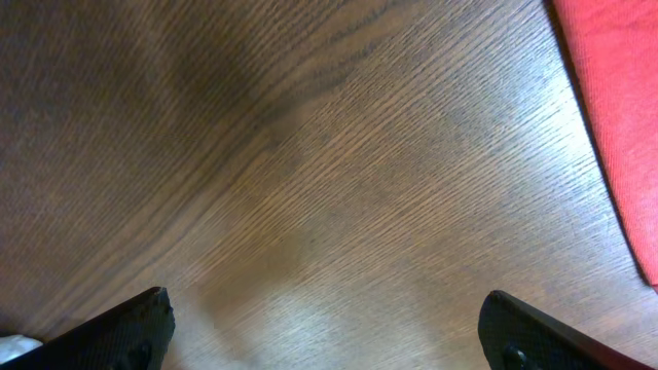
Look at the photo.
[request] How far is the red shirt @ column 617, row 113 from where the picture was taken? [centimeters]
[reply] Roughly 14.1 cm.
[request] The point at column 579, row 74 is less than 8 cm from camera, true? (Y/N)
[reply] N
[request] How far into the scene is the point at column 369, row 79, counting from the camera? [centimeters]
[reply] The camera is 14.5 cm from the point at column 369, row 79.
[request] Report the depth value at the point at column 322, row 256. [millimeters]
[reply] Close to 199 mm.
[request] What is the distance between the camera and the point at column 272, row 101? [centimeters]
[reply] It's about 15.3 cm away.
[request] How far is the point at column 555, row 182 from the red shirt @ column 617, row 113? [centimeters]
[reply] Close to 3.9 cm.
